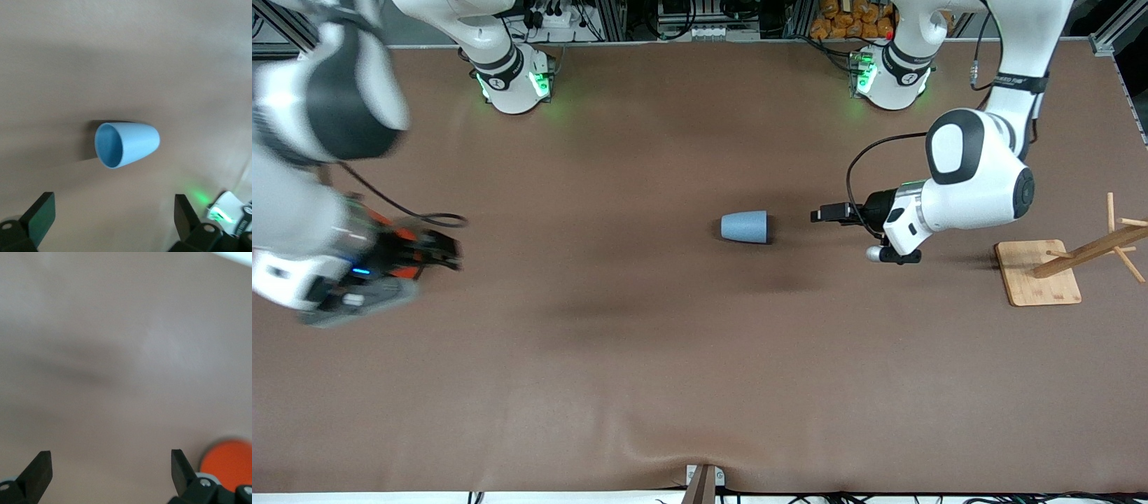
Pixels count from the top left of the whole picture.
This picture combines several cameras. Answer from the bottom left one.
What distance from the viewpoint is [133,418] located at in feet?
1.763

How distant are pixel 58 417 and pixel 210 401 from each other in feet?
1.321

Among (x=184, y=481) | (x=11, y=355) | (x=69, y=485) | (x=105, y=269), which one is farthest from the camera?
(x=69, y=485)

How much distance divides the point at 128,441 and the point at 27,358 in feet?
1.113

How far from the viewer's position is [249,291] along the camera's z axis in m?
0.481

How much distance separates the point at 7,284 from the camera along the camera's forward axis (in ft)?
1.598

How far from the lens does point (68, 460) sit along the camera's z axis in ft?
1.832

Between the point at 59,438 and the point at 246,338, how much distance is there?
0.547 meters

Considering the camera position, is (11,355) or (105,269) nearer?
(105,269)

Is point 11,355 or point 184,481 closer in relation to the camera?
point 184,481

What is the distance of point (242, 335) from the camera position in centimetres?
49.8

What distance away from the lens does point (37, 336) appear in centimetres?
50.6

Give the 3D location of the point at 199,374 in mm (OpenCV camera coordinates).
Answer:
(187, -10, 516)

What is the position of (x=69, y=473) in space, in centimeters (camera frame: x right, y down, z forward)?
(-16.0, 26.9, 56.5)

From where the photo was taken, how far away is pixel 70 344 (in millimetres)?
508

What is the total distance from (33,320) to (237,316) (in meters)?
0.498

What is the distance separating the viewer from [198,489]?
0.326 feet
